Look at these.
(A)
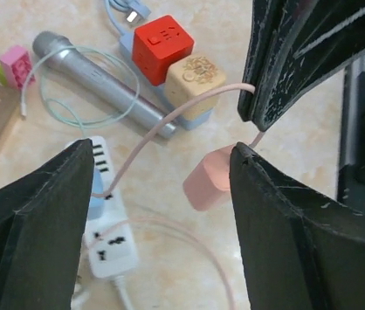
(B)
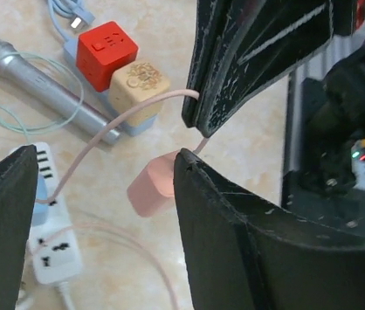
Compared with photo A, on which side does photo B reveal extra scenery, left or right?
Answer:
Right
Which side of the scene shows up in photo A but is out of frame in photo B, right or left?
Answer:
Left
